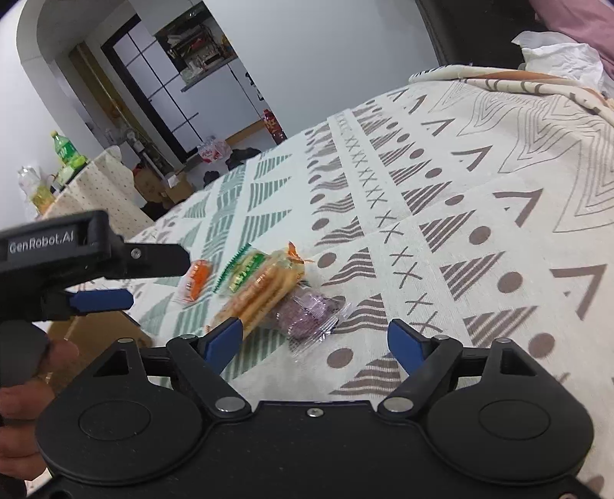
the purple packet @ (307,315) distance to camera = 19.1 centimeters.
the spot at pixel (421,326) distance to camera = 16.3 centimeters.
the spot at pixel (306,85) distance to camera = 124.2 centimeters.
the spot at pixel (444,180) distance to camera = 23.5 centimeters.
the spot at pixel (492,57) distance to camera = 32.3 centimeters.
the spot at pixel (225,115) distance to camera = 239.4 centimeters.
